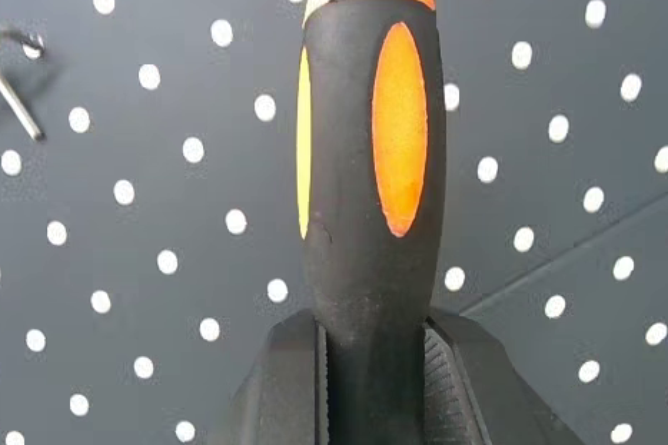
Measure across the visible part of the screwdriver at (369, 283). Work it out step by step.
Physical size ≈ 1.9 cm
Edge pixels: (308, 283), (432, 283)
Apparent size = 432 − 308 = 124 px
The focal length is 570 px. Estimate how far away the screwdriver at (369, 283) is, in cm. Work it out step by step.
Distance = focal length × physical size / apparent size = 570 × 1.9 / 124 = 8.7 cm
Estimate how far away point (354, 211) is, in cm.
8.2
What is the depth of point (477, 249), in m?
0.163
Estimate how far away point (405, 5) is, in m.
0.080
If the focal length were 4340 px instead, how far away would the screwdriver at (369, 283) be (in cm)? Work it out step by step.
Distance = focal length × physical size / apparent size = 4340 × 1.9 / 124 = 66.5 cm
